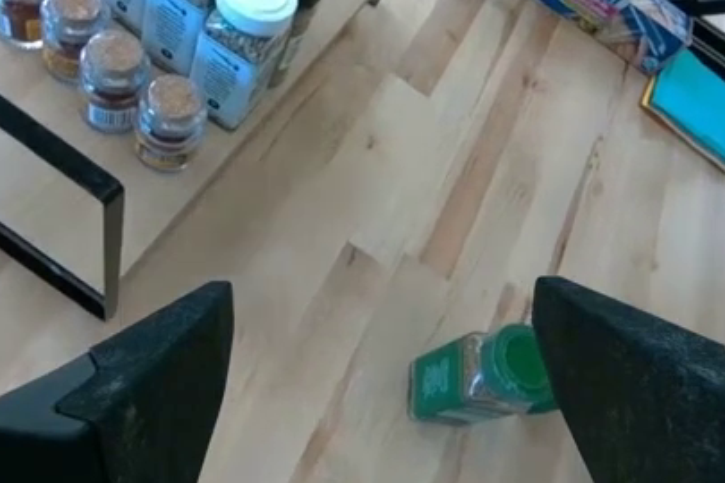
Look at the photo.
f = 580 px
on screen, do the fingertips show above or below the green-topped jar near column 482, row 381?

above

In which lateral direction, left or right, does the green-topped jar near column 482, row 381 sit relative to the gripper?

right

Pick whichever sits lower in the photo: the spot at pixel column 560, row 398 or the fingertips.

the spot at pixel column 560, row 398

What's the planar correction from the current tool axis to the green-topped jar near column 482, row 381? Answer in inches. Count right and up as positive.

3.1, -6.1

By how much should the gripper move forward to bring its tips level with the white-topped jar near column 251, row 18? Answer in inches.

9.3

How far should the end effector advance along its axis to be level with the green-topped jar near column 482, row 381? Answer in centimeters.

17.9

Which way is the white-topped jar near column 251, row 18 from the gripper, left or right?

left

